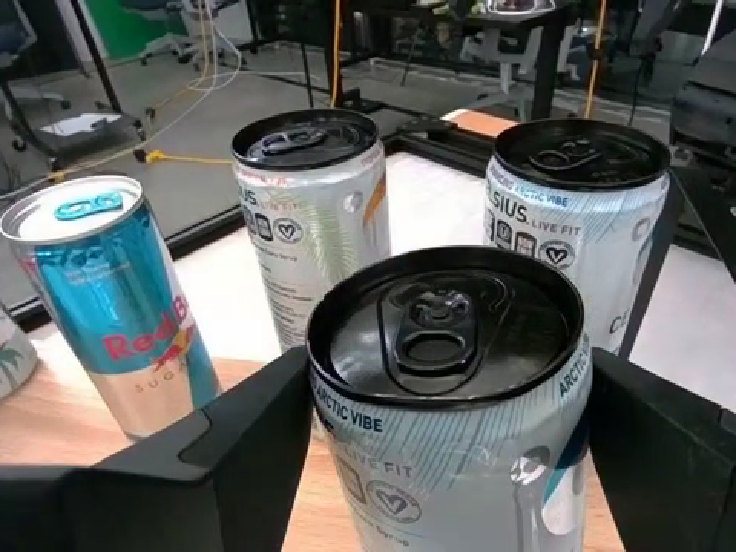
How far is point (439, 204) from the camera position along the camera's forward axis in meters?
0.542

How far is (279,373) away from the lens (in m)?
0.090

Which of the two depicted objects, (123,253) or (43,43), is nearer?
(123,253)

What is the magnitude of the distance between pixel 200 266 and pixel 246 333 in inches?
4.62

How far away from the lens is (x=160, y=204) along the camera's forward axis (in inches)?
99.55

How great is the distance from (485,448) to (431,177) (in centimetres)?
54.3

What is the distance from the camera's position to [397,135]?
669mm

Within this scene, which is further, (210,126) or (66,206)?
(210,126)

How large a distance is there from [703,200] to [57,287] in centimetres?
24.3

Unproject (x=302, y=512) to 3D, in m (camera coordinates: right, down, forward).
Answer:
(-0.030, 0.109, 0.228)

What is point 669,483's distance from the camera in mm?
69

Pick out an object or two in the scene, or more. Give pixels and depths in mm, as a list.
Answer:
- black-topped silver can (448,382): 81 mm

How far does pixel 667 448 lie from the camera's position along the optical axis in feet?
0.226

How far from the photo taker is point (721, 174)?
0.401 m

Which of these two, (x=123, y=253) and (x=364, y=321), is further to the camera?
(x=123, y=253)

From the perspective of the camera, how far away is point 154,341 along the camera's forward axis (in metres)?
0.221

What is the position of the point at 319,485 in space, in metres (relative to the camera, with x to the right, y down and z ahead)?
(-0.023, 0.101, 0.239)

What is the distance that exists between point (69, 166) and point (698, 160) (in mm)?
3332
